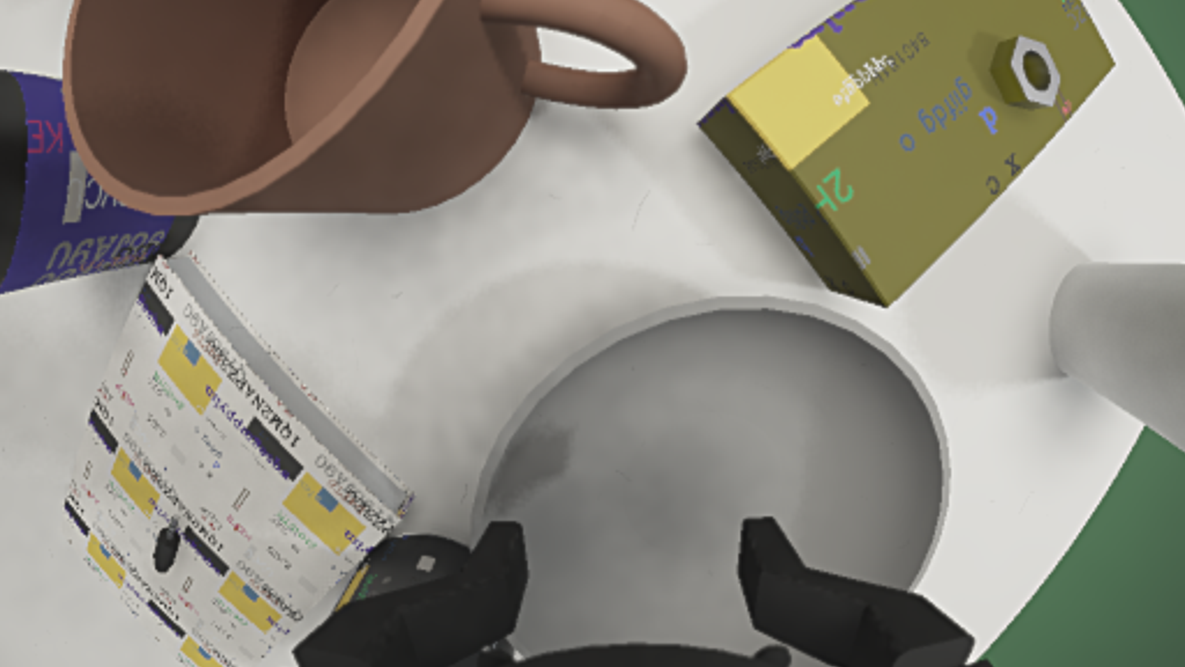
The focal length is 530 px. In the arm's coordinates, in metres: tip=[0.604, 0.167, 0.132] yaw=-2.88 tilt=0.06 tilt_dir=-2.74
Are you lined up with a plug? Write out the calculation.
Plug: pixel (167, 545)
Where the gripper would land: (619, 448)
Offset right in the image ≈ -0.181 m
Offset up in the image ≈ -0.031 m
Image right, in the arm's axes = (cos(yaw), sin(yaw)) = (cos(-2.88), sin(-2.88)) = (-0.966, -0.259)
Image up, in the arm's axes = (-sin(yaw), cos(yaw)) = (0.259, -0.966)
Move = offset right * image right + offset up * image up = -0.181 * (-0.966, -0.259) + (-0.031) * (0.259, -0.966) = (0.167, 0.077) m
Goal = tip + move = (0.604, 0.167) + (0.167, 0.077) = (0.771, 0.244) m
Length of the move = sqrt(0.167^2 + 0.077^2) = 0.184 m
Lined up (within 0.02 m)? 0.184 >= 0.02, so no
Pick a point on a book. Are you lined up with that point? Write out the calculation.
Book: pixel (225, 478)
Where the gripper would land: (619, 448)
Offset right in the image ≈ -0.142 m
Offset up in the image ≈ -0.004 m
Image right, in the arm's axes = (cos(yaw), sin(yaw)) = (cos(-2.88), sin(-2.88)) = (-0.966, -0.259)
Image up, in the arm's axes = (-sin(yaw), cos(yaw)) = (0.259, -0.966)
Move = offset right * image right + offset up * image up = -0.142 * (-0.966, -0.259) + (-0.004) * (0.259, -0.966) = (0.136, 0.041) m
Goal = tip + move = (0.604, 0.167) + (0.136, 0.041) = (0.740, 0.208) m
Length of the move = sqrt(0.136^2 + 0.041^2) = 0.142 m
Lined up (within 0.02 m)? 0.142 >= 0.02, so no
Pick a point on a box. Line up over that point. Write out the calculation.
Box: pixel (910, 107)
Where the gripper would land: (619, 448)
Offset right in the image ≈ 0.075 m
Offset up in the image ≈ 0.104 m
Image right, in the arm's axes = (cos(yaw), sin(yaw)) = (cos(-2.88), sin(-2.88)) = (-0.966, -0.259)
Image up, in the arm's axes = (-sin(yaw), cos(yaw)) = (0.259, -0.966)
Move = offset right * image right + offset up * image up = 0.075 * (-0.966, -0.259) + 0.104 * (0.259, -0.966) = (-0.046, -0.120) m
Goal = tip + move = (0.604, 0.167) + (-0.046, -0.120) = (0.558, 0.047) m
Length of the move = sqrt((-0.046)^2 + (-0.120)^2) = 0.129 m
Already lined up (within 0.02 m)? 0.129 >= 0.02, so no
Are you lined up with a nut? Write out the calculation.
Nut: pixel (1035, 70)
Where the gripper would land: (619, 448)
Offset right in the image ≈ 0.122 m
Offset up in the image ≈ 0.124 m
Image right, in the arm's axes = (cos(yaw), sin(yaw)) = (cos(-2.88), sin(-2.88)) = (-0.966, -0.259)
Image up, in the arm's axes = (-sin(yaw), cos(yaw)) = (0.259, -0.966)
Move = offset right * image right + offset up * image up = 0.122 * (-0.966, -0.259) + 0.124 * (0.259, -0.966) = (-0.086, -0.151) m
Goal = tip + move = (0.604, 0.167) + (-0.086, -0.151) = (0.518, 0.016) m
Length of the move = sqrt((-0.086)^2 + (-0.151)^2) = 0.174 m
Lined up (within 0.02 m)? 0.174 >= 0.02, so no
